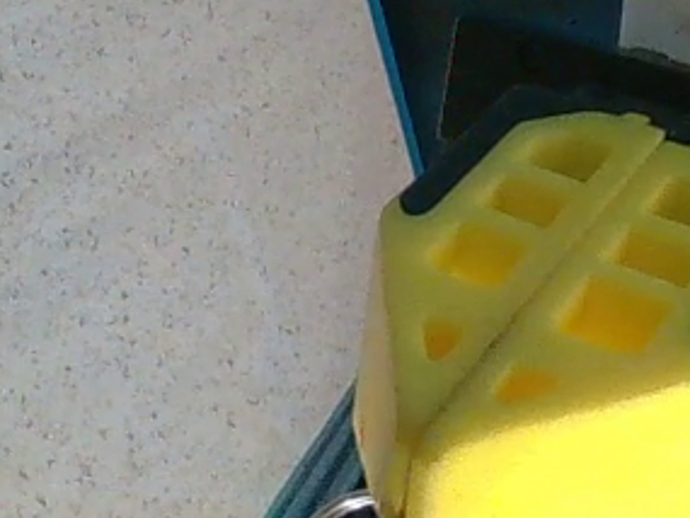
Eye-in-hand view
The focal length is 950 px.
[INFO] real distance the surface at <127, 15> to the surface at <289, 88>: 5.8 in
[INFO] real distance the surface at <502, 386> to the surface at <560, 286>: 0.6 in
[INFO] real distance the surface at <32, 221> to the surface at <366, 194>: 12.0 in
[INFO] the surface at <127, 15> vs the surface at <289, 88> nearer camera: the surface at <127, 15>
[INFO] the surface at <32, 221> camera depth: 15.3 in
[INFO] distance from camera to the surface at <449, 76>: 6.7 in
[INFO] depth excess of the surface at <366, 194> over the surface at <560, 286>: 21.7 in
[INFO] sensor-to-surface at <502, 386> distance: 3.9 in
